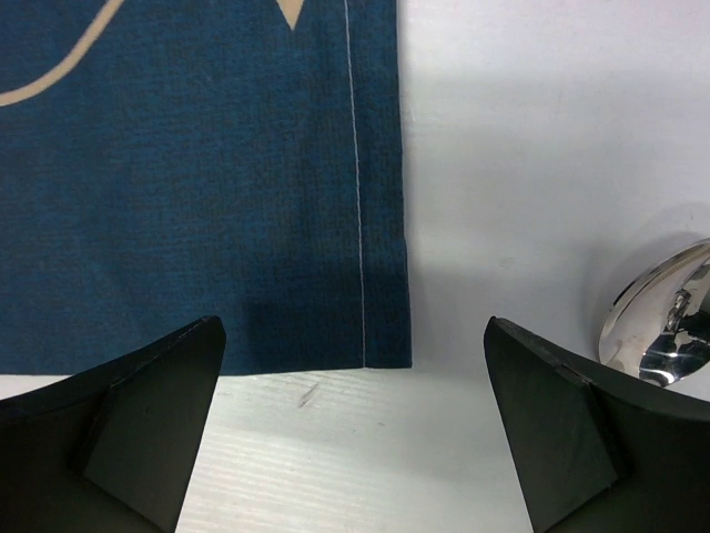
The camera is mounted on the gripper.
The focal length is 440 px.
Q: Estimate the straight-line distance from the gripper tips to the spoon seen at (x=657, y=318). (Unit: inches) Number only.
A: 4.0
